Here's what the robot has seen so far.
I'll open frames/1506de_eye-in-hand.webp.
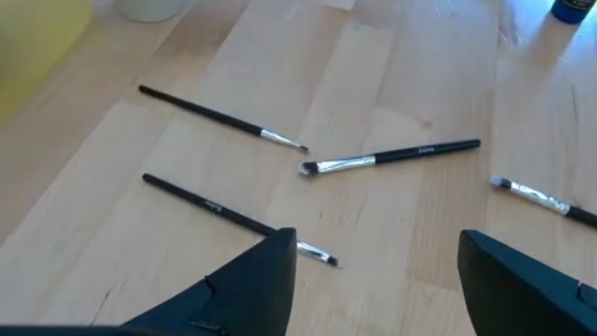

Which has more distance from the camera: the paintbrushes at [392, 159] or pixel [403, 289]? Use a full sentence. Of the two, pixel [403, 289] and the paintbrushes at [392, 159], the farther is the paintbrushes at [392, 159].
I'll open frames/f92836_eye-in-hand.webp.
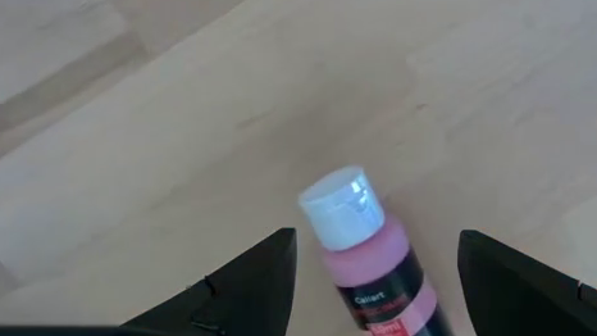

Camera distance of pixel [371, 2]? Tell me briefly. The distance from the camera to pixel [371, 2] is 6.0 inches.
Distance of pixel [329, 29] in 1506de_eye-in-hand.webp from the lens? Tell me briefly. Pixel [329, 29] in 1506de_eye-in-hand.webp is at a depth of 14.9 inches.
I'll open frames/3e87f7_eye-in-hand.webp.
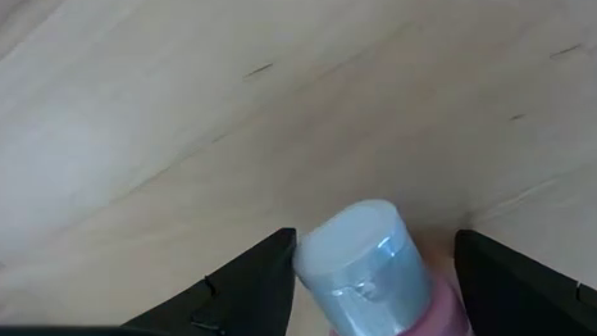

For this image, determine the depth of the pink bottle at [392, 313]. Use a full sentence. The camera is separated from the pink bottle at [392, 313] by 3.3 inches.
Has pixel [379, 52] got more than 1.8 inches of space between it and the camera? Yes
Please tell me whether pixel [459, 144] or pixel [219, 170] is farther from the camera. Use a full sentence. When pixel [459, 144] and pixel [219, 170] are compared by camera distance, the farther is pixel [219, 170].
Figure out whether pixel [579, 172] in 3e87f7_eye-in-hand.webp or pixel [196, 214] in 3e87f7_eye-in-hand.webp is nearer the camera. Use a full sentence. Depth-wise, of pixel [196, 214] in 3e87f7_eye-in-hand.webp and pixel [579, 172] in 3e87f7_eye-in-hand.webp, the nearer is pixel [579, 172] in 3e87f7_eye-in-hand.webp.
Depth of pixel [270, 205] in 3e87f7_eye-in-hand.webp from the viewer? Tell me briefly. Measured from the camera, pixel [270, 205] in 3e87f7_eye-in-hand.webp is 4.4 inches away.
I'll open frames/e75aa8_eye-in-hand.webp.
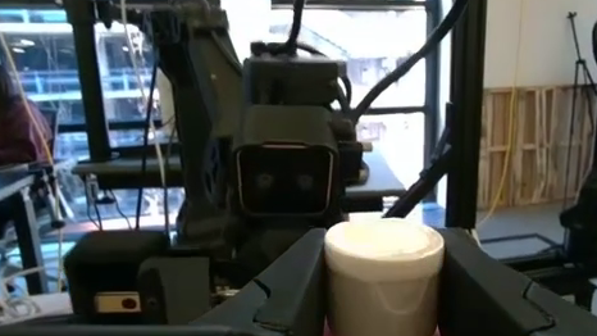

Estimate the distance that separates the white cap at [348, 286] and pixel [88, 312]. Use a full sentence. distance from the white cap at [348, 286] to pixel [88, 312] is roughly 6.1 inches
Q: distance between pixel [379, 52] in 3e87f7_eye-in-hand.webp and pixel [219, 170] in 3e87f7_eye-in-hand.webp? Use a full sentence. A straight line from pixel [379, 52] in 3e87f7_eye-in-hand.webp to pixel [219, 170] in 3e87f7_eye-in-hand.webp would be 2.0 inches long.
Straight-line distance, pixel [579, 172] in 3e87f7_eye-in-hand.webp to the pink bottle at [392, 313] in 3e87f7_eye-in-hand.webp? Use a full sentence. From pixel [579, 172] in 3e87f7_eye-in-hand.webp to the pink bottle at [392, 313] in 3e87f7_eye-in-hand.webp it is 2.0 inches.
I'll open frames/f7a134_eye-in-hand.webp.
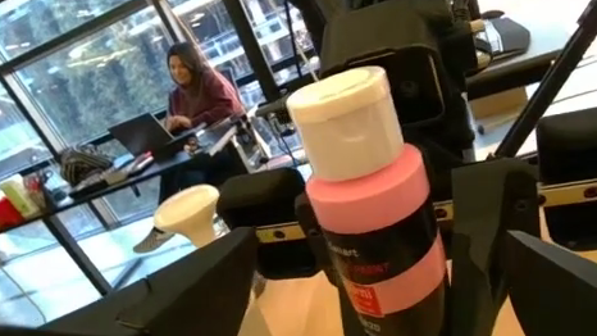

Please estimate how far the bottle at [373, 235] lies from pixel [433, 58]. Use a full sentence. The direct distance between the bottle at [373, 235] and pixel [433, 58] works out to 3.3 inches.
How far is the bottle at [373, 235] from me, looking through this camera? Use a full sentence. The distance from the camera to the bottle at [373, 235] is 4.4 inches.
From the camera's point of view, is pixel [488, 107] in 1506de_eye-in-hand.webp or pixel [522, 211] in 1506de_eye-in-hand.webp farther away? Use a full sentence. Of the two, pixel [522, 211] in 1506de_eye-in-hand.webp and pixel [488, 107] in 1506de_eye-in-hand.webp, the farther is pixel [488, 107] in 1506de_eye-in-hand.webp.
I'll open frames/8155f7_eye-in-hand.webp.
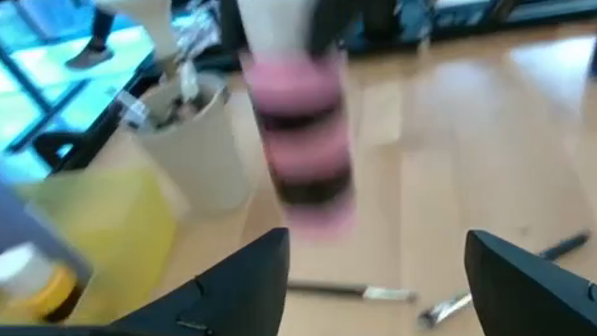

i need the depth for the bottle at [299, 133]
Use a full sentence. Judging by eye, the bottle at [299, 133] is 5.4 inches from the camera.
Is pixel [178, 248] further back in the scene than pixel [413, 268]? Yes
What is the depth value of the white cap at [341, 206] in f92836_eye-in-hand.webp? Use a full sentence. The camera's distance to the white cap at [341, 206] in f92836_eye-in-hand.webp comes out to 5.7 inches.
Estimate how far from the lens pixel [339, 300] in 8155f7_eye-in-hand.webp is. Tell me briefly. The depth of pixel [339, 300] in 8155f7_eye-in-hand.webp is 11.6 inches.
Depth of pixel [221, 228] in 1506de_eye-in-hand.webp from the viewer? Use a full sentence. Relative to the camera, pixel [221, 228] in 1506de_eye-in-hand.webp sits at a depth of 10.4 inches.
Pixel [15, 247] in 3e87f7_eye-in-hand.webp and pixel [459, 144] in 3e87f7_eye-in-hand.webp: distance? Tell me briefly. Straight-line distance, pixel [15, 247] in 3e87f7_eye-in-hand.webp to pixel [459, 144] in 3e87f7_eye-in-hand.webp: 5.7 inches.
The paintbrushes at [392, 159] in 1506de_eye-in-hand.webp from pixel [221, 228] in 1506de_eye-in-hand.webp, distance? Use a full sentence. The vector from the paintbrushes at [392, 159] in 1506de_eye-in-hand.webp to pixel [221, 228] in 1506de_eye-in-hand.webp has a length of 4.9 inches.
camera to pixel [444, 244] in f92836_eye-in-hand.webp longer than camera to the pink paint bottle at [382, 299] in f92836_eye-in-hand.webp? Yes
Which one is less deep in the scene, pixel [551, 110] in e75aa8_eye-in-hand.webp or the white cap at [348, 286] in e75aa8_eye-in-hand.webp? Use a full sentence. When pixel [551, 110] in e75aa8_eye-in-hand.webp and the white cap at [348, 286] in e75aa8_eye-in-hand.webp are compared by distance to the camera, the closer is the white cap at [348, 286] in e75aa8_eye-in-hand.webp.
